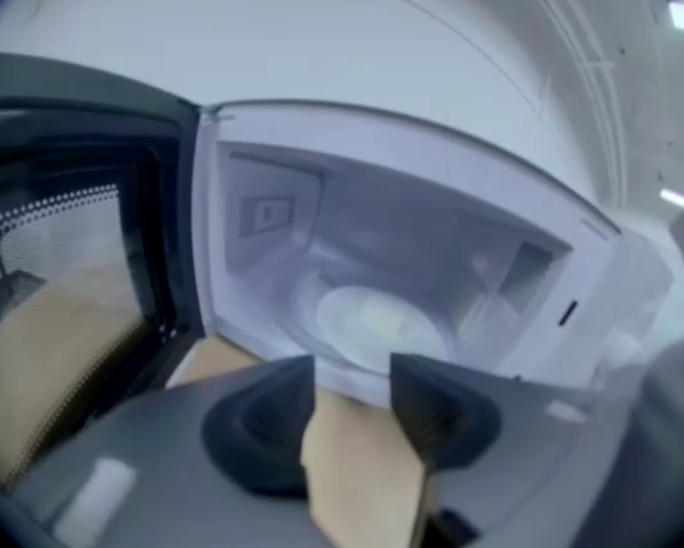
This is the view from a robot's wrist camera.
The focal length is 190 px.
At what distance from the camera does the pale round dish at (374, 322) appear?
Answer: ~8.9 in.
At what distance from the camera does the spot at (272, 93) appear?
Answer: ~3.5 in.
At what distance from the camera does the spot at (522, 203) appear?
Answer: ~3.1 in.
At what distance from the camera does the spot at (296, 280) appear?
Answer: ~12.0 in.
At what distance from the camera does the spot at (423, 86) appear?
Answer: ~2.8 in.
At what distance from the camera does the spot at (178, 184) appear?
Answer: ~4.7 in.
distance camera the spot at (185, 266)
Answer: ~6.0 in.
